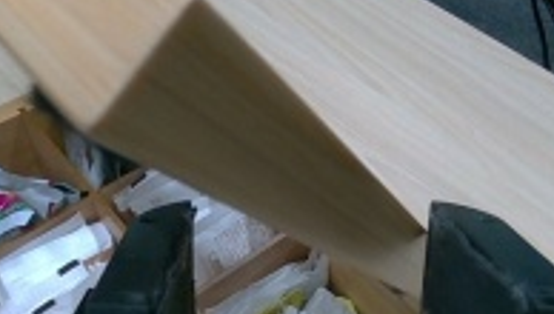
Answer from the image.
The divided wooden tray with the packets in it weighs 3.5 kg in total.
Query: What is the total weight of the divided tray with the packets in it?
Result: It weighs 3.5 kg.
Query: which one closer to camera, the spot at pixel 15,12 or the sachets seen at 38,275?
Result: the spot at pixel 15,12
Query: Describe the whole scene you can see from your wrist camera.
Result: A large, light-coloured panel or box with a wood-like finish fills much of the view, with one corner close to the camera. Below it and to the left is a divided wooden tray holding mostly white and clear packets or wrappers. Two dark gripper fingers reach in from the bottom of the image.
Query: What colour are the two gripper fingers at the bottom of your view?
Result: The gripper fingers are black.
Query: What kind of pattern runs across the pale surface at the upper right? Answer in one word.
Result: Woodgrain
